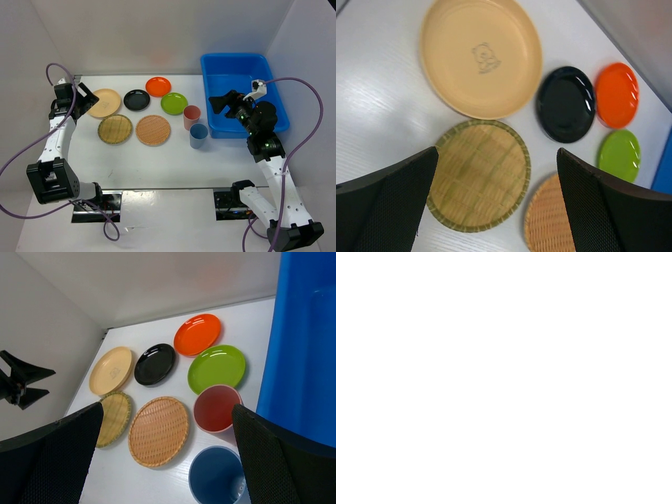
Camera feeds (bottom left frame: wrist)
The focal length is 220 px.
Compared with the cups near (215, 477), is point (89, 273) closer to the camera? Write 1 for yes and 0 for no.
0
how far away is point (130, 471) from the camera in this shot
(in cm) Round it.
approximately 55 cm
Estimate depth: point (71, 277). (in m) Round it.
approximately 0.78 m
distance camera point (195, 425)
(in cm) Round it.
approximately 51 cm
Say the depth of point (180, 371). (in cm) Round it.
approximately 62 cm
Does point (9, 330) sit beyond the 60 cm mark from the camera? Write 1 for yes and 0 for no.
1
